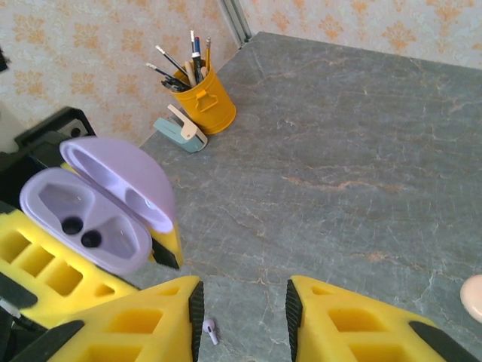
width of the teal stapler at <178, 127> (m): 0.05
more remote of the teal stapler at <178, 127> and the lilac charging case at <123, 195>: teal stapler
